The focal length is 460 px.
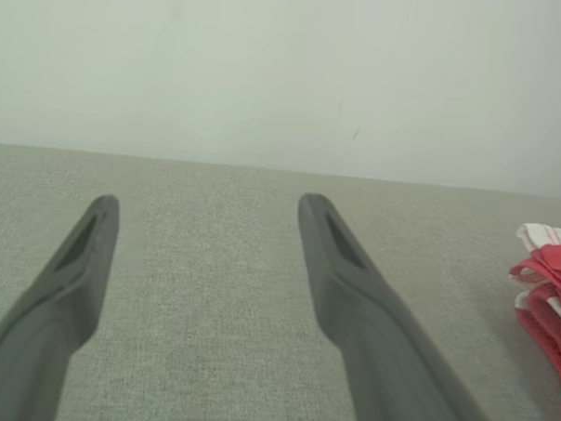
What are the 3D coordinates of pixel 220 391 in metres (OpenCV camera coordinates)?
(-0.030, 0.091, 0.227)

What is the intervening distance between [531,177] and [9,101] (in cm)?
77.5

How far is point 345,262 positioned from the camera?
9.2 cm

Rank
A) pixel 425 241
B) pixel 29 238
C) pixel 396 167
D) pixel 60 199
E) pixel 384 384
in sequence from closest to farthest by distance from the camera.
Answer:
pixel 384 384
pixel 29 238
pixel 60 199
pixel 425 241
pixel 396 167

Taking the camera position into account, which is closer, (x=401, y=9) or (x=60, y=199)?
(x=60, y=199)

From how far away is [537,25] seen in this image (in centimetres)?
64.2

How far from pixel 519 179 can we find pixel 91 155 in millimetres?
643

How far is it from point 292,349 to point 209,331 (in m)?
0.047

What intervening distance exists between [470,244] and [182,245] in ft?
0.797

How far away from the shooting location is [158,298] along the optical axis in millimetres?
267

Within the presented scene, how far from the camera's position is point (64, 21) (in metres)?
0.510

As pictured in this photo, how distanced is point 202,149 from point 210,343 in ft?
1.361

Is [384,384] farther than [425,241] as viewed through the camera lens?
No

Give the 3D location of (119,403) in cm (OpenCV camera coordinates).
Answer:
(-7.7, 9.3, 20.8)

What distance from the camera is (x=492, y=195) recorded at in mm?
534

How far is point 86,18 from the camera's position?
0.515 m

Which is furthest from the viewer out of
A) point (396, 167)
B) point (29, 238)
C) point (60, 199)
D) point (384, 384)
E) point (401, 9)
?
point (396, 167)

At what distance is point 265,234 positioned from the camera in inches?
13.82

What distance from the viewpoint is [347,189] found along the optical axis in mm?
461

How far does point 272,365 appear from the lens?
0.811 ft

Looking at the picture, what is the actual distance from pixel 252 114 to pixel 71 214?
0.346 meters

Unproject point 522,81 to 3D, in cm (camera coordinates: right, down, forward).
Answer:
(33.4, -18.1, 67.6)

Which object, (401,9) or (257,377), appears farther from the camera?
(401,9)
